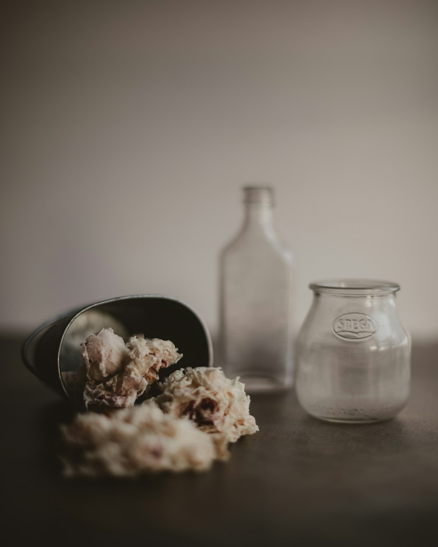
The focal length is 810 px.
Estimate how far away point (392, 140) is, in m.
0.686
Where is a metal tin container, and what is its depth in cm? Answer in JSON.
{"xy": [125, 322], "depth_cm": 49.3}
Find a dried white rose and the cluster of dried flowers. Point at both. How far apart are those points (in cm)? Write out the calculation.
Dried white rose: at (135, 444), depth ≈ 36.3 cm
Cluster of dried flowers: at (154, 420), depth ≈ 37.8 cm
Gap in the image plane ≈ 1.1 cm
Depth gap = 37.8 - 36.3 = 1.5 cm
Distance = sqrt(gap in the image plane^2 + depth gap^2) = sqrt(1.1^2 + 1.5^2) = 1.9 cm
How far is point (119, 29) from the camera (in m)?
0.673
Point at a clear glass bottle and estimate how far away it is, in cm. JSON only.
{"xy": [256, 301], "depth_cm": 54.0}
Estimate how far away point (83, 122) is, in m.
0.689
